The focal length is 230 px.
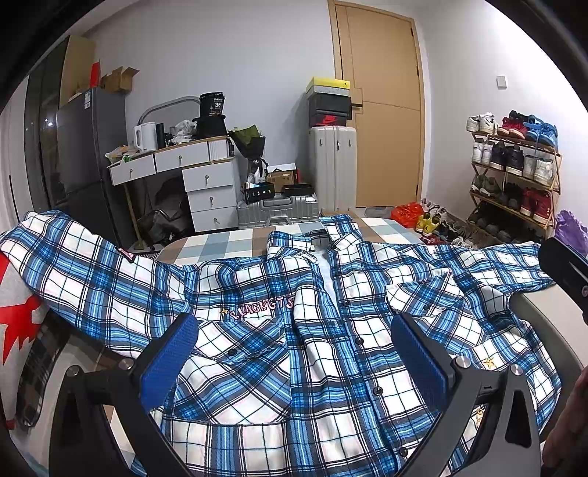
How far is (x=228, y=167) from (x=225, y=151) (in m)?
0.115

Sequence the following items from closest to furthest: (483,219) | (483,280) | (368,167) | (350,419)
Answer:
1. (350,419)
2. (483,280)
3. (483,219)
4. (368,167)

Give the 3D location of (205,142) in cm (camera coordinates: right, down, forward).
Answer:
(-51.9, -63.8, 115.7)

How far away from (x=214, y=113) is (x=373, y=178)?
1399 mm

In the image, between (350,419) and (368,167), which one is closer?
(350,419)

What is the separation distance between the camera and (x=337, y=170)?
131.3cm

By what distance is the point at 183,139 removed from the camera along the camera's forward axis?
3.811ft

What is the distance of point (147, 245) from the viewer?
58.12 inches

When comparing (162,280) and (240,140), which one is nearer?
(162,280)

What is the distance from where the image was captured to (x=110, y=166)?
1058 millimetres

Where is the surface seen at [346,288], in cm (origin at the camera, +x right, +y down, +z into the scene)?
(7.9, 5.8, 32.8)

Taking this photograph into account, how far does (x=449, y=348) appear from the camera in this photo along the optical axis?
210mm

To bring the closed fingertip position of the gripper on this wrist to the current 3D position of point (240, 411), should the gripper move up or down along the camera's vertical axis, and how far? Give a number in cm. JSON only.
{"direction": "down", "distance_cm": 12.2}

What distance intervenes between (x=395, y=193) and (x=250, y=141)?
1.382 metres

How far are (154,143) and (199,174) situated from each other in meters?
0.388

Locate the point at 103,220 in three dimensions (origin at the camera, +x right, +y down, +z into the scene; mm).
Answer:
(-1418, -222, 1228)

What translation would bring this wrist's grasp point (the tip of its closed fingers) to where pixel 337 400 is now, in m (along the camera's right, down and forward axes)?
(0.042, 0.109, 0.048)

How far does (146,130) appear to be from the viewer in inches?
40.68

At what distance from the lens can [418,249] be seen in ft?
1.336

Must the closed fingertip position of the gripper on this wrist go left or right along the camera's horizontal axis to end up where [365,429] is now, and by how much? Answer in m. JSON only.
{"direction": "right", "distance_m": 0.065}

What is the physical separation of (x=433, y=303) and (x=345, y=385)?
0.610 ft

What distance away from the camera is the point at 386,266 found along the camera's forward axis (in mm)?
365

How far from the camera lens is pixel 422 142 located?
167.3 cm

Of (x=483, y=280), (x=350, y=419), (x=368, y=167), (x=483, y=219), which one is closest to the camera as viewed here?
(x=350, y=419)

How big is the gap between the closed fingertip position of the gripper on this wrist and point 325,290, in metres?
0.217

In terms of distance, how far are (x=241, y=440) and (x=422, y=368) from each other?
0.179m
